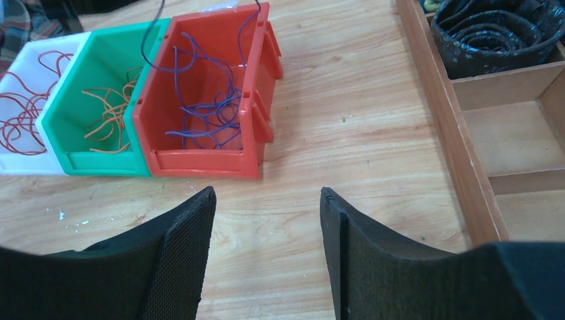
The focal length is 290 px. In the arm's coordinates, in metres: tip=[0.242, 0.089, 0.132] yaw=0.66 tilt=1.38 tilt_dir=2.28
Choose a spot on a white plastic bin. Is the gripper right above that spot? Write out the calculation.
White plastic bin: at (18, 165)
Where the gripper would land: (311, 245)
Error right in the picture ≈ -0.356 m
Error up in the picture ≈ 0.108 m
Picture right, in the arm's axes = (cos(yaw), sin(yaw)) = (cos(0.66), sin(0.66)) = (0.790, 0.613)
Picture up, in the arm's axes = (-sin(yaw), cos(yaw)) = (-0.613, 0.790)
Move = error right * picture right + error up * picture up = -0.356 * (0.790, 0.613) + 0.108 * (-0.613, 0.790) = (-0.347, -0.133) m
New position = tip + move = (0.242, 0.089) + (-0.347, -0.133) = (-0.105, -0.044) m
Distance to move = sqrt((-0.347)^2 + (-0.133)^2) = 0.372 m
Lined up (within 0.02 m)? 0.372 >= 0.02, so no
